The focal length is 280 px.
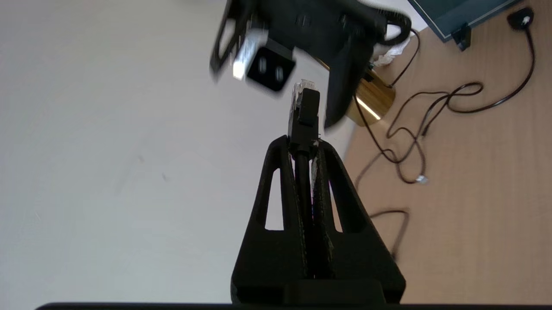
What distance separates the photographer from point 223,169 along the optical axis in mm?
522

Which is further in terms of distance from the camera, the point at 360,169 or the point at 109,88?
the point at 360,169

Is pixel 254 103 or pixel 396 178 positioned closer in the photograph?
pixel 396 178

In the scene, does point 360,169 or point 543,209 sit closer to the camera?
point 543,209

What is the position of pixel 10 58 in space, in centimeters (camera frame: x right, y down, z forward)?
(-39.2, -14.7, 40.9)

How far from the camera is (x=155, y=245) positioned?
1.431ft

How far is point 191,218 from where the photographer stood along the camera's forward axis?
0.473 metres

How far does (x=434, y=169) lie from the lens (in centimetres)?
43.8

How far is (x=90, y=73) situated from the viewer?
455 mm

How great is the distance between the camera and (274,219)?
54.8cm

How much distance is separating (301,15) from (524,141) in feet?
1.135

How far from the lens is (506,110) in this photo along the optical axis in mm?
393

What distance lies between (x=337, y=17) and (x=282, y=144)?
0.396 feet

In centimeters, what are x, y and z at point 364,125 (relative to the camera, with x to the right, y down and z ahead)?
(21.1, -7.8, 66.9)

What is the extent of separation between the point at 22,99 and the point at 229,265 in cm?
40.6

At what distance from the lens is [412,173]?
47.2cm

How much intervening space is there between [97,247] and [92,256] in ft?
0.041
